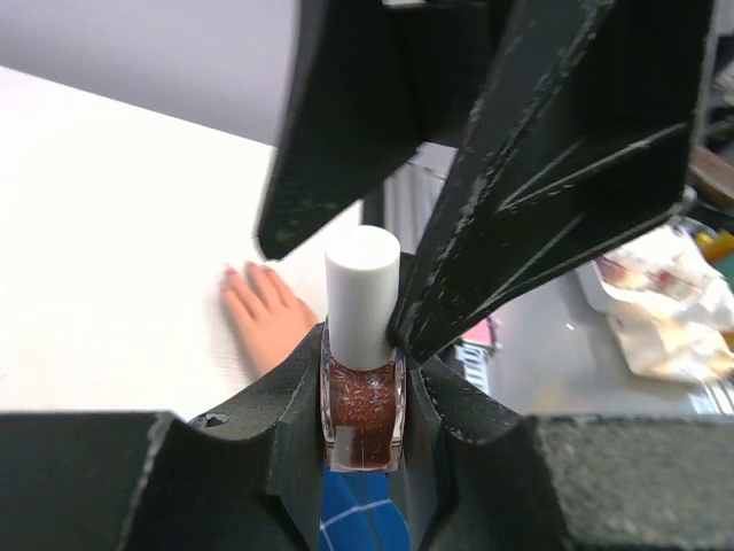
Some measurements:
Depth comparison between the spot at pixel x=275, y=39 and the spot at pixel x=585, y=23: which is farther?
the spot at pixel x=275, y=39

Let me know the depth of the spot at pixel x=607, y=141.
about 10.3 cm

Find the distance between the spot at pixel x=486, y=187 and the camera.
about 8.9 cm

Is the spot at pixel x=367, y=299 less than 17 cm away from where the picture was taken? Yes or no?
yes

